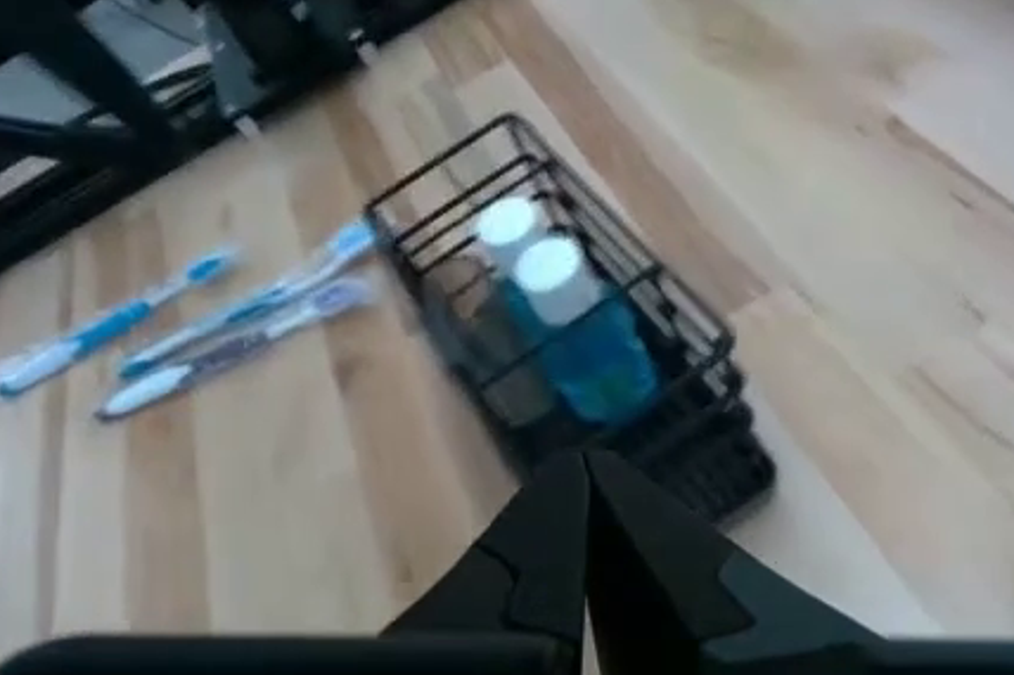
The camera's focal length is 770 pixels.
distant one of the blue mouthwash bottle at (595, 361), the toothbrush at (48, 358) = The toothbrush.
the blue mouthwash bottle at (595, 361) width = 3.2 centimetres.
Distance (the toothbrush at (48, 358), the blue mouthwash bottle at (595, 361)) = 39.8 centimetres.
